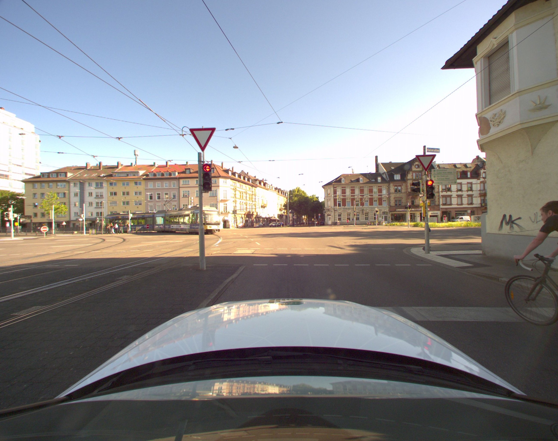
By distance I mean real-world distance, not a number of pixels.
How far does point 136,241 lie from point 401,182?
61087 millimetres

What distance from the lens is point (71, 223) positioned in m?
58.5

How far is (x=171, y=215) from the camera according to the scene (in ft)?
98.4

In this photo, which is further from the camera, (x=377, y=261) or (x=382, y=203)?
(x=382, y=203)

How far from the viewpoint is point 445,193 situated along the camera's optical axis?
56957 mm

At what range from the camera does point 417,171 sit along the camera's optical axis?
56.5m

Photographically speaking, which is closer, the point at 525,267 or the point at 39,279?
the point at 525,267

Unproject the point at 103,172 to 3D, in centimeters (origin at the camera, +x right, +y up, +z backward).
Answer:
(-5303, 1370, -6160)

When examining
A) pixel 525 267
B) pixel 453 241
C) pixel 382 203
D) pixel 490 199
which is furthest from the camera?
pixel 382 203

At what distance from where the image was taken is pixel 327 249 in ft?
34.4

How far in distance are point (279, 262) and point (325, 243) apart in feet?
20.0

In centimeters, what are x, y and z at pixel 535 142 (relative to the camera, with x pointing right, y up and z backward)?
(729, 219, -602)

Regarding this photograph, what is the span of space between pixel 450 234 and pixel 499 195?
1355cm

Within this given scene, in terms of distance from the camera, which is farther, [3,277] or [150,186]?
[150,186]

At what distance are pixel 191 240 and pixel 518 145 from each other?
17.7 metres

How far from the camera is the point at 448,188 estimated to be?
5708 cm

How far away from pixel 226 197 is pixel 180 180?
43.1 feet

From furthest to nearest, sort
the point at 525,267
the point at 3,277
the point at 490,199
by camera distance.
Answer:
the point at 490,199 → the point at 3,277 → the point at 525,267

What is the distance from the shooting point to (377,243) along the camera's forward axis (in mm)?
12721

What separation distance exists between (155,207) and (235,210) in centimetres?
2214

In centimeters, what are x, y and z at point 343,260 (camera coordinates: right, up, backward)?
(226, -150, -775)

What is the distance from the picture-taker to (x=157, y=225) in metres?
33.1

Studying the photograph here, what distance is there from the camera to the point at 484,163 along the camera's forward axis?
756cm
